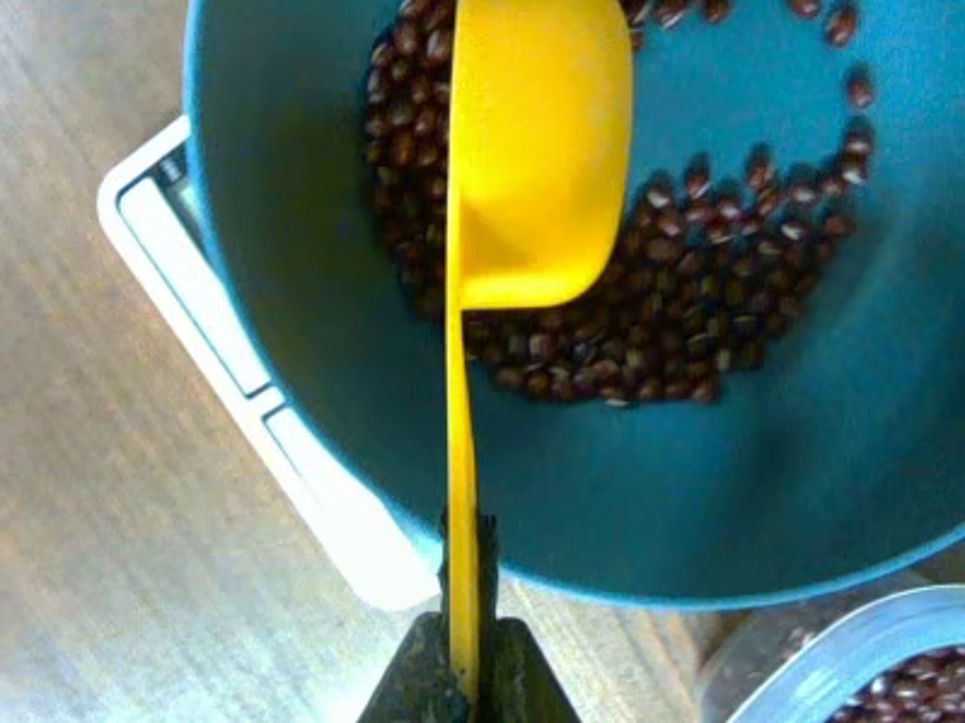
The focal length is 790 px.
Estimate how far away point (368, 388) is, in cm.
16.2
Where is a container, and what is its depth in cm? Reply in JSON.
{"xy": [927, 620], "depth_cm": 17.4}
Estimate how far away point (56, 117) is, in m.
0.23
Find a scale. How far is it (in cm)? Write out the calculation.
Position in the image: (146, 199)
Endpoints: (133, 154), (393, 610)
Size in pixels = sqrt((393 - 133)^2 + (610 - 154)^2) = 525 px
Actual size: about 15.2 cm
Depth = focal length * actual size / size in pixels = 790 * 15.2 / 525 = 22.9 cm
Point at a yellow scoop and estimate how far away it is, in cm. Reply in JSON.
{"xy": [545, 56], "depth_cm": 12.5}
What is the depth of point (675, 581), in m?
0.15
